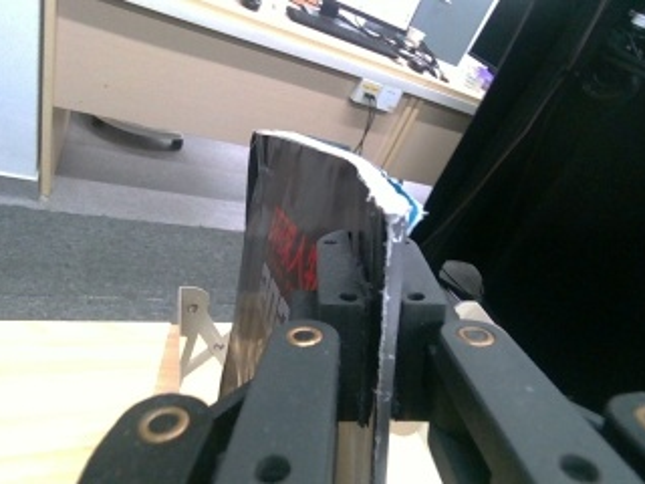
hey which is further back, pixel x=142, y=319 or pixel x=91, y=341
Reply in plain English.
Pixel x=142, y=319 is the farther one.

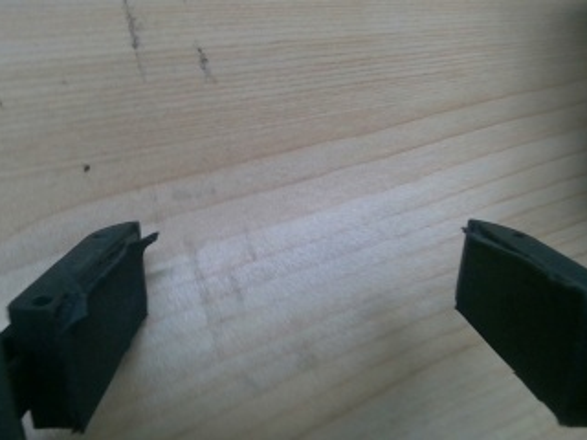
hey which is further back, pixel x=457, y=68 or pixel x=569, y=393
Reply in plain English.
Pixel x=457, y=68 is the farther one.

